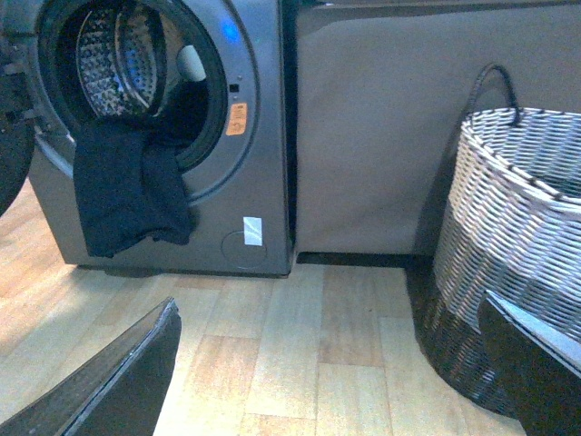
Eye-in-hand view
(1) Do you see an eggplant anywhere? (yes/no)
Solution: No.
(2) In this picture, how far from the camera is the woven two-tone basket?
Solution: It's roughly 48.5 cm from the lens.
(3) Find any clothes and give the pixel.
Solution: [127, 191]
